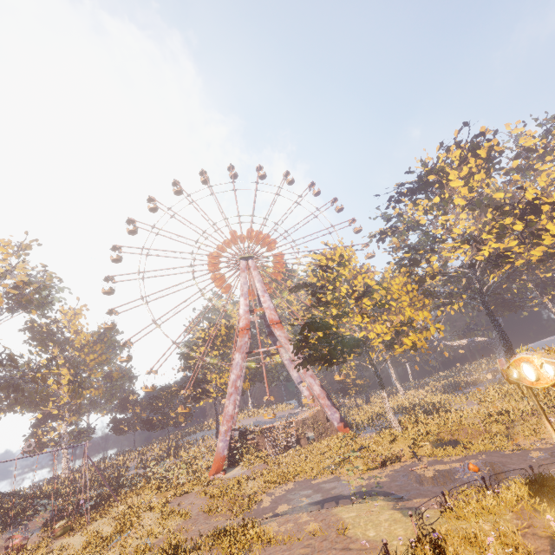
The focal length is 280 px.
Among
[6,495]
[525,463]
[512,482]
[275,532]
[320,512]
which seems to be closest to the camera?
[512,482]

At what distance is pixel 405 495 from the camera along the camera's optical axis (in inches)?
590

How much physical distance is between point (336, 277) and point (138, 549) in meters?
23.4

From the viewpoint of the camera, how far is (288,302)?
7369 centimetres

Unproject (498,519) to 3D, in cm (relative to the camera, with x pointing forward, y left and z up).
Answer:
(907, -721, -789)

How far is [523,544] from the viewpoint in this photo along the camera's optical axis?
8078 millimetres

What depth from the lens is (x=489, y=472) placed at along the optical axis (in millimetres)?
15422

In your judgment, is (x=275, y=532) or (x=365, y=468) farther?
(x=365, y=468)

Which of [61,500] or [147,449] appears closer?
[61,500]

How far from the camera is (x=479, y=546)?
8.29 metres

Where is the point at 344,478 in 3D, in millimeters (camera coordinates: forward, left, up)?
(20266, -4908, -14661)

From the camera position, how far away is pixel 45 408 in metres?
49.8

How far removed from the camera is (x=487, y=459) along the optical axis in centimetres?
1742

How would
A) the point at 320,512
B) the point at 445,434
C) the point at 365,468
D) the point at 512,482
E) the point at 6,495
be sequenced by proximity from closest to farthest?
the point at 512,482, the point at 320,512, the point at 365,468, the point at 445,434, the point at 6,495

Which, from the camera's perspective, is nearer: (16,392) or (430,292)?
(430,292)

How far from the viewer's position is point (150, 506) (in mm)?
20844

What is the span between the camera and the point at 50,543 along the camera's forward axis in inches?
799

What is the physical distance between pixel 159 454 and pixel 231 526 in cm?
4473

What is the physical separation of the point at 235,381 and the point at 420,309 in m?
22.4

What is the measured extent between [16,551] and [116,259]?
33662 mm

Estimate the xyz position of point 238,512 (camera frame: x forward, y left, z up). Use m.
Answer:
(18.02, 2.51, -15.23)

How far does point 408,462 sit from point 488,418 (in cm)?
906

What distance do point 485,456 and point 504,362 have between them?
53.1ft
